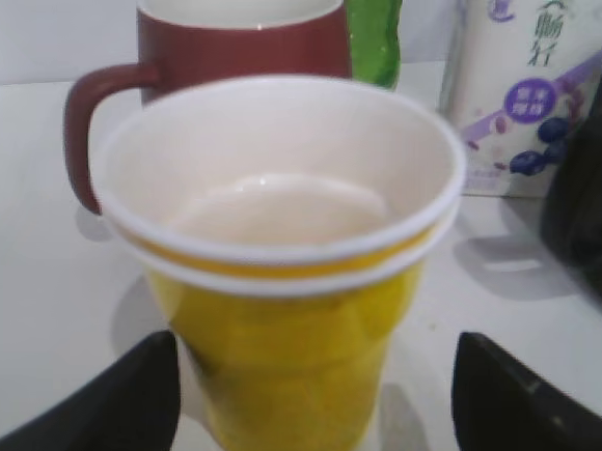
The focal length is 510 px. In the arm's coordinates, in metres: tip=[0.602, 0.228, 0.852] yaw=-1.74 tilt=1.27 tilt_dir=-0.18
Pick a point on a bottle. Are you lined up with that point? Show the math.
Bottle: at (372, 18)
Going straight down, the gripper lands at: (306, 437)
Error right in the picture ≈ 0.032 m
Error up in the picture ≈ 0.195 m
Picture right, in the arm's axes = (cos(yaw), sin(yaw)) = (cos(-1.74), sin(-1.74)) = (-0.168, -0.986)
Picture up, in the arm's axes = (-sin(yaw), cos(yaw)) = (0.986, -0.168)
Move = error right × picture right + error up × picture up = 0.032 × (-0.168, -0.986) + 0.195 × (0.986, -0.168) = (0.187, -0.064) m
Goal = tip + move = (0.602, 0.228) + (0.187, -0.064) = (0.789, 0.164) m
Length of the move = √(0.187² + (-0.064)²) = 0.198 m
Lined up (within 0.02 m)? 0.198 ≥ 0.02, so no
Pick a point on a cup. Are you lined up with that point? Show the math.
Cup: at (194, 41)
Going straight down, the gripper lands at: (306, 437)
Error right in the picture ≈ -0.040 m
Error up in the picture ≈ 0.098 m
Picture right, in the arm's axes = (cos(yaw), sin(yaw)) = (cos(-1.74), sin(-1.74)) = (-0.168, -0.986)
Picture up, in the arm's axes = (-sin(yaw), cos(yaw)) = (0.986, -0.168)
Move = error right × picture right + error up × picture up = -0.040 × (-0.168, -0.986) + 0.098 × (0.986, -0.168) = (0.103, 0.023) m
Goal = tip + move = (0.602, 0.228) + (0.103, 0.023) = (0.705, 0.251) m
Length of the move = √(0.103² + 0.023²) = 0.106 m
Lined up (within 0.02 m)? 0.106 ≥ 0.02, so no
